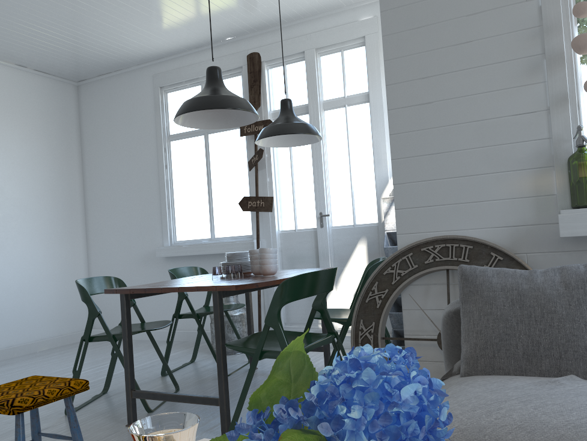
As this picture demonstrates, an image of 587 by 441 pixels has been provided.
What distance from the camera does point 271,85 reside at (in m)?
6.33

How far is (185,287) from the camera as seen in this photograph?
10.9 feet

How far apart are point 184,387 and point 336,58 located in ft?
12.4

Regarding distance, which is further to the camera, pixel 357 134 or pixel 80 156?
pixel 80 156

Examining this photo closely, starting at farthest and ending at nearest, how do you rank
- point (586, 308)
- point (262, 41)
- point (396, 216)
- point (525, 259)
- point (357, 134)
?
point (262, 41) > point (357, 134) > point (396, 216) > point (525, 259) > point (586, 308)

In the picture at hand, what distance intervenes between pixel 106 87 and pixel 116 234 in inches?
80.7

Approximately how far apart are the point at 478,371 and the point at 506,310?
29 cm

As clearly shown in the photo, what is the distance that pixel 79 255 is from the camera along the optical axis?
7513 mm

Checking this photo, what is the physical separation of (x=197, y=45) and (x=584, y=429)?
6.11 metres

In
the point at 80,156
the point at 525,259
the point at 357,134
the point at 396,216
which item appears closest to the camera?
the point at 525,259

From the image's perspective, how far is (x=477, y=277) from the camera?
2.42 m

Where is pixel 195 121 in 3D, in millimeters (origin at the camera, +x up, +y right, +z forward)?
(795, -790, 4318)

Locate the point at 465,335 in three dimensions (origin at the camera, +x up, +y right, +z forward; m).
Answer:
(-0.51, 0.76, 2.36)

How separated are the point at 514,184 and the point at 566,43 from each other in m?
0.76

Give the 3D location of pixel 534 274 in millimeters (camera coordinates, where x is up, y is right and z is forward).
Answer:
(-237, 1057, 2326)

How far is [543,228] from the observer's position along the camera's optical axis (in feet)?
9.14

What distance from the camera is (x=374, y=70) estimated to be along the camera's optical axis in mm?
5660

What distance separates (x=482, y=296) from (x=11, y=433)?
127 inches

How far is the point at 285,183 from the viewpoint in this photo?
6235 millimetres

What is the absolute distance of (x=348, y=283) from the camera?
19.2ft

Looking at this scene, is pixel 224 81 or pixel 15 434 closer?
pixel 15 434

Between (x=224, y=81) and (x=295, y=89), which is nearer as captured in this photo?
(x=295, y=89)

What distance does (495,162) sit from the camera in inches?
114
